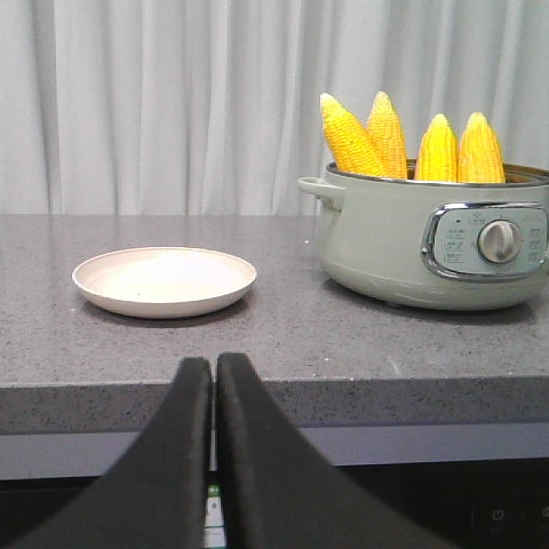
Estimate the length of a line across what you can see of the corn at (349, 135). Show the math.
True span ≈ 4.2 cm
Edges: (329, 144), (365, 129)
Span in the image = √((365 − 329)² + (144 − 129)²) = 39 px
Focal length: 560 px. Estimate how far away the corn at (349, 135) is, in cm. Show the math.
Depth = focal length × true span ÷ span in the image = 560 × 4.2 ÷ 39 = 60.3 cm
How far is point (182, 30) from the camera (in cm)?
96.8
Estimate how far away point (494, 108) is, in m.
1.03
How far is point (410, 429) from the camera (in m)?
0.47
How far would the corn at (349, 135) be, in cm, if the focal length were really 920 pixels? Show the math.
Depth = focal length × true span ÷ span in the image = 920 × 4.2 ÷ 39 = 99.1 cm
